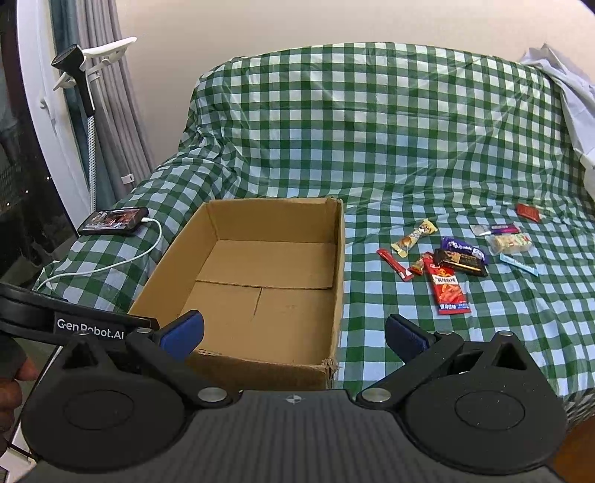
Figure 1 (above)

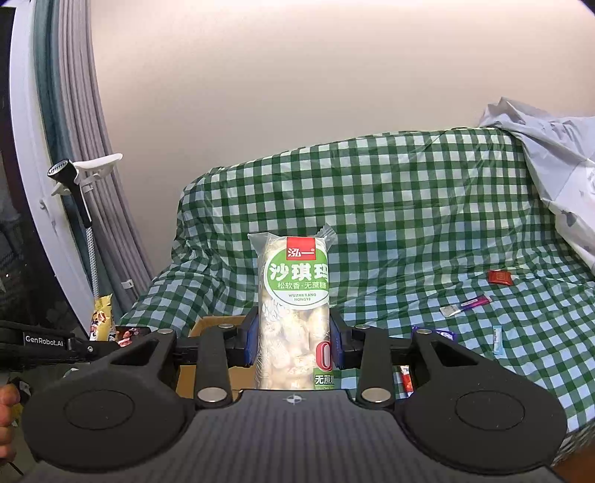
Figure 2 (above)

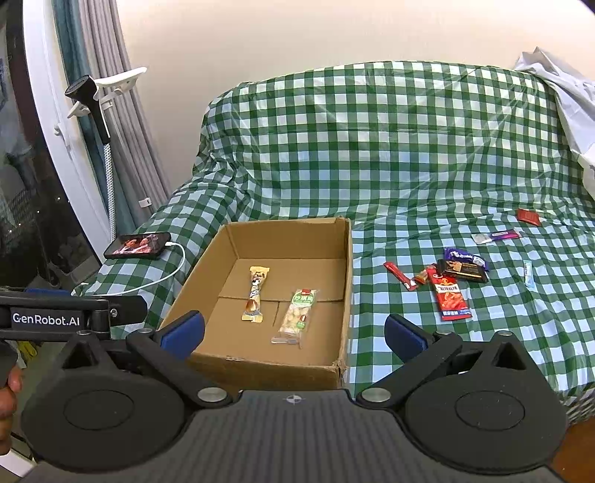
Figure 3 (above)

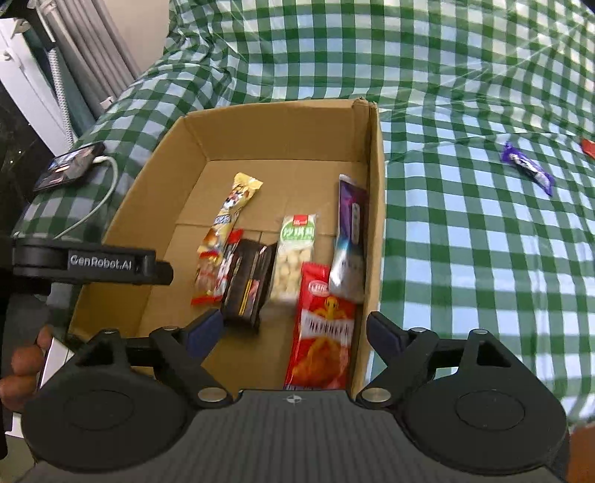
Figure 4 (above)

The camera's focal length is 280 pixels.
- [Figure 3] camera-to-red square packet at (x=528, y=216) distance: 595 millimeters
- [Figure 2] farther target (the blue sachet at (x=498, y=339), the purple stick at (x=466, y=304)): the purple stick
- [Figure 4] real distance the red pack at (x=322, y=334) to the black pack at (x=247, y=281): 100 millimeters
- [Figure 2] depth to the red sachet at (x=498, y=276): 667 millimeters
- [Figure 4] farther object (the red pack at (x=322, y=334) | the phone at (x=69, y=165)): the phone
